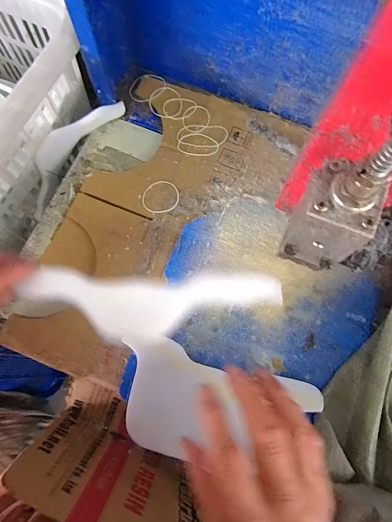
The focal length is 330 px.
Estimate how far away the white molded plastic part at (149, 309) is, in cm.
31.1
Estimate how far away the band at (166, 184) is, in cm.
50.7
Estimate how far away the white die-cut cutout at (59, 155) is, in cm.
54.6
